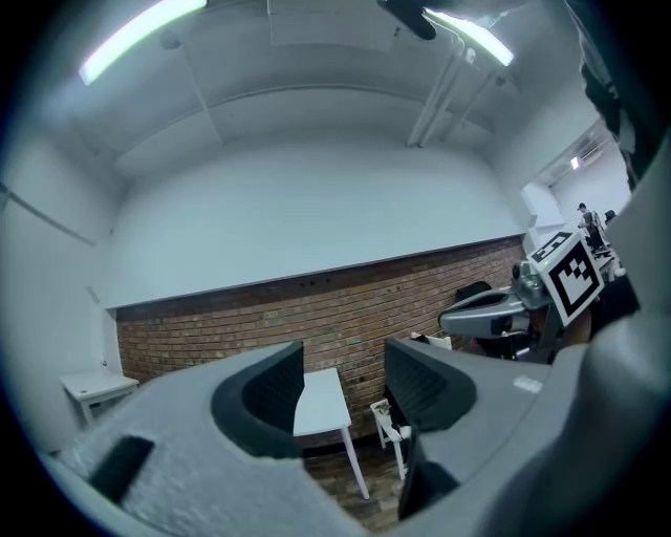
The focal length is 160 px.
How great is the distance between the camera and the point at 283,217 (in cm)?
112.1

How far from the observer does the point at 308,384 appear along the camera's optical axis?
31.60 inches

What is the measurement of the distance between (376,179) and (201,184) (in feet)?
5.470

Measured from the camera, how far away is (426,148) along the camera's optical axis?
63.36 inches

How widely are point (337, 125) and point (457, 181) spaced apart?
5.223 ft

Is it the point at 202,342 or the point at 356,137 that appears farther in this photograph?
the point at 356,137

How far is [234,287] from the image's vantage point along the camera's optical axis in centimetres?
107.7

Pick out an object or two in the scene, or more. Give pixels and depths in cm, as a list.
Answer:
- table (320,404): 57.9 cm

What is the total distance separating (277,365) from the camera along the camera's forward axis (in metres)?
0.063

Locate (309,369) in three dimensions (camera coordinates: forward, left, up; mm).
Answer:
(988, 202, -723)

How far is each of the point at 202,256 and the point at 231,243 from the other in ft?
0.828

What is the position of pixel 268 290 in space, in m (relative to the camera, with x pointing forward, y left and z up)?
(1.106, 0.514, -0.171)

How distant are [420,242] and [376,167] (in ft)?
2.787

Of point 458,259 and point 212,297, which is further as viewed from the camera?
point 458,259

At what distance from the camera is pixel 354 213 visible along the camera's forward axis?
119.5 centimetres

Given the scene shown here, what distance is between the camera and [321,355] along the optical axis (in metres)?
1.025

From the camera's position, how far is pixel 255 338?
1.002 meters
